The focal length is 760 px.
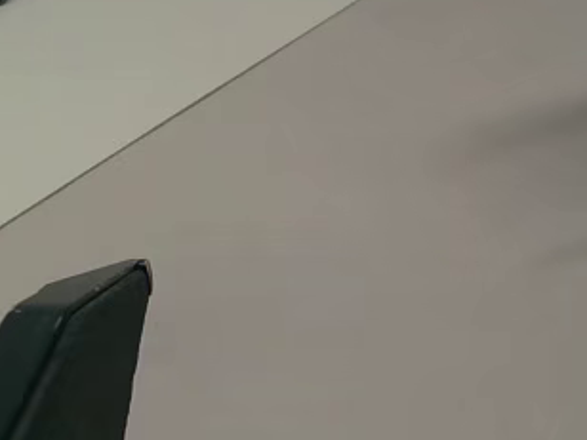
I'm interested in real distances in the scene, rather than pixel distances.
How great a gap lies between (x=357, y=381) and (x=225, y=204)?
12.3 centimetres

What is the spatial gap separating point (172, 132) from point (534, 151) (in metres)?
0.190

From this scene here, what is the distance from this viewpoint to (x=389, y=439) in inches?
9.67

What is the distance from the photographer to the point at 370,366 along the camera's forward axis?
10.66 inches

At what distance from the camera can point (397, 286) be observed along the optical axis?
29.9 centimetres

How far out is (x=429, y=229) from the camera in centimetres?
32.2

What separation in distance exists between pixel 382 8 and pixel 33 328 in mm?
462

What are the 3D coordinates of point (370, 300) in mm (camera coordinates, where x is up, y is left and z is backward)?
(-31, -30, -296)

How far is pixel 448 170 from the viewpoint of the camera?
13.83 inches

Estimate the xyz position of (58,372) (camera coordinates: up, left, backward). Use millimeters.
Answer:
(-14, 22, -71)

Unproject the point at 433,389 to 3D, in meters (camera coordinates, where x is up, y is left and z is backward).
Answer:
(-0.059, -0.049, -0.259)

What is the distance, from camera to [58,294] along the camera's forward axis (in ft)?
0.278

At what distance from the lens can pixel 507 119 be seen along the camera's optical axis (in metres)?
0.380

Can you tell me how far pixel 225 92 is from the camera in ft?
1.446

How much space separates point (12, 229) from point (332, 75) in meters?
0.195

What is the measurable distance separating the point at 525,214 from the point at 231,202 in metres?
0.133

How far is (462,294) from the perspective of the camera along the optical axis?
0.955 ft

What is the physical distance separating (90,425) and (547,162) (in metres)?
0.306
